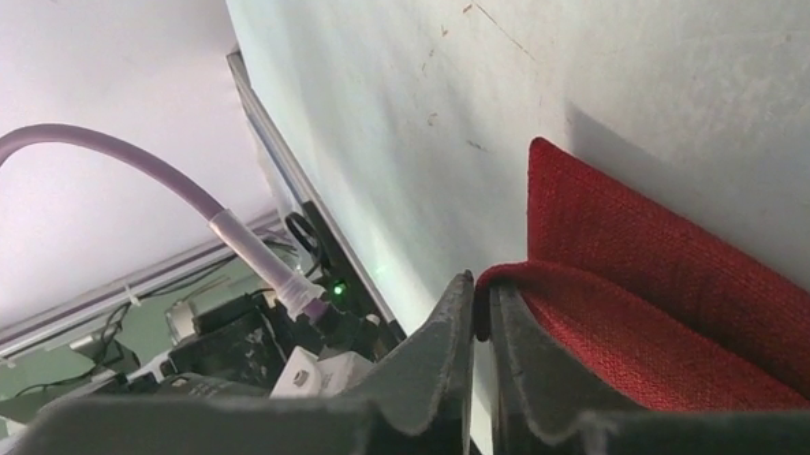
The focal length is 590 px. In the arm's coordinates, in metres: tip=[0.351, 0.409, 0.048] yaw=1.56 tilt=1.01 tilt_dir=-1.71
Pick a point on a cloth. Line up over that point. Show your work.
Cloth: pixel (723, 340)
Where the gripper would land: (549, 248)
Error right in the image ≈ 0.050 m
Error up in the image ≈ 0.016 m (as if seen from straight overhead; perspective puts the point's pixel below the landing spot)
Image right, in the arm's axes = (cos(yaw), sin(yaw)) = (cos(1.56), sin(1.56)) = (0.011, 1.000)
Image up, in the arm's axes = (-sin(yaw), cos(yaw)) = (-1.000, 0.011)
Move = error right * image right + error up * image up = 0.050 * (0.011, 1.000) + 0.016 * (-1.000, 0.011) = (-0.015, 0.050) m
Target = tip + move = (0.351, 0.409) + (-0.015, 0.050) = (0.336, 0.459) m
Length of the move = sqrt((-0.015)^2 + 0.050^2) = 0.052 m
Lined up already (within 0.02 m)? 0.052 >= 0.02, so no
